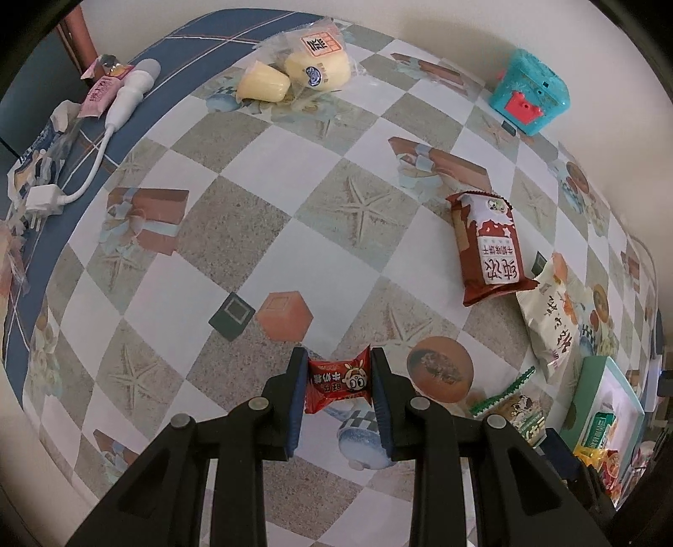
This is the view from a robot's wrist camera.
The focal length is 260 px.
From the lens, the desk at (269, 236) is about 15.4 cm away.
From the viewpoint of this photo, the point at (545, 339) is 14.2 cm away.
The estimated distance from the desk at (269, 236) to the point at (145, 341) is 10.9 cm.
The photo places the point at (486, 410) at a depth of 13.9 cm.
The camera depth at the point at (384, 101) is 18.8 cm.
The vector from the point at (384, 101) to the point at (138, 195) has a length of 22.6 cm.
